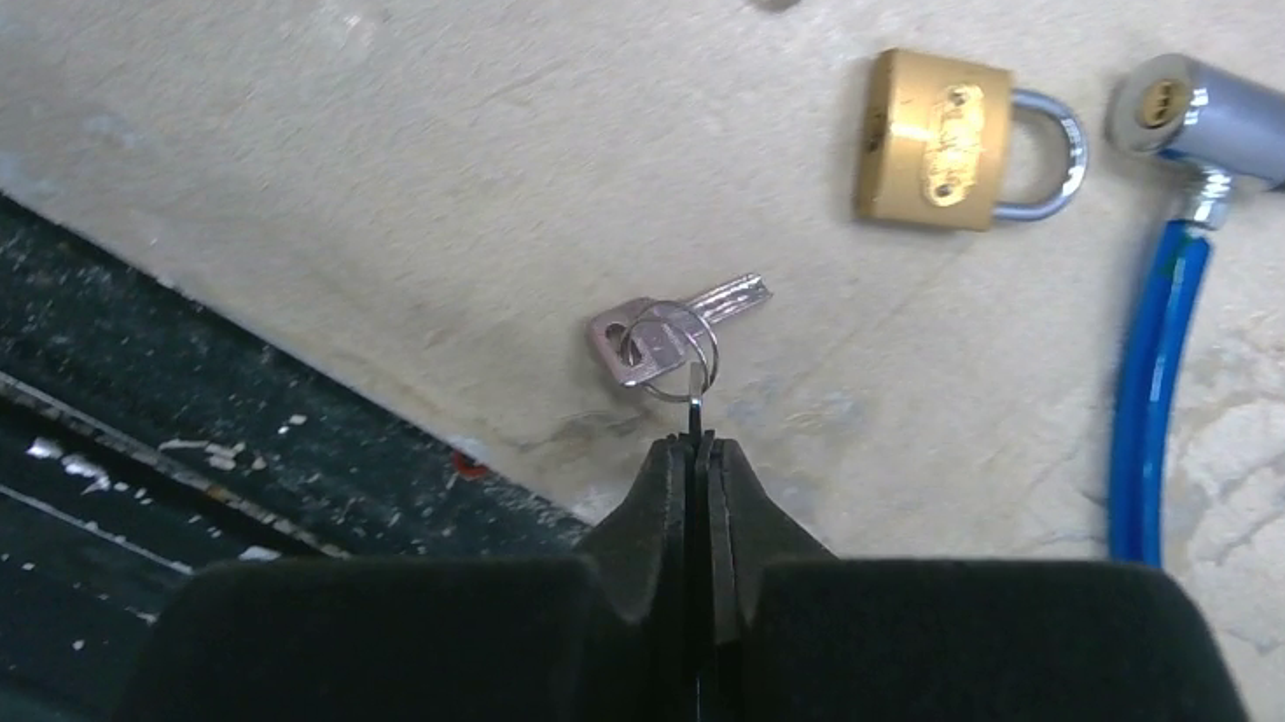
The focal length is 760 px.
Question: Moving the center of a region of interest from the brass padlock over to the key seen at column 656, row 345, is the horizontal move to the left or right?
Answer: left

Question: Scanning the photo from the right edge inward, does the brass padlock show up earlier than the key seen at column 656, row 345?
Answer: yes

Question: If the photo is cropped starting at the upper edge, would the key seen at column 656, row 345 be removed before the brass padlock?
Answer: no

